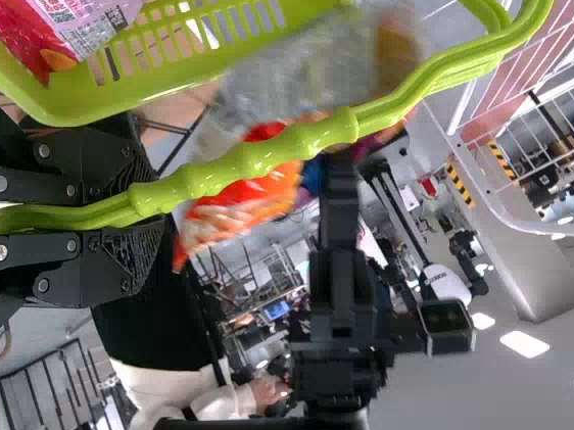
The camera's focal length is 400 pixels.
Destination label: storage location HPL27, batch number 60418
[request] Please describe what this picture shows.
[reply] A black gripper holds the handle of a green plastic basket, while brightly coloured packages and another robotic arm appear nearby in a cluttered indoor workspace.
[request] From the camera's point of view, which is nearer: the surface at (31, 287) or the surface at (236, 106)? Reply in plain English.
[reply] The surface at (31, 287), I think.
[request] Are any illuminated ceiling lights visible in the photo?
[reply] Yes, illuminated ceiling lights are visible.
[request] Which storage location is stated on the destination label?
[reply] HPL27
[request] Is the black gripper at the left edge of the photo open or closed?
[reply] Closed around an object.
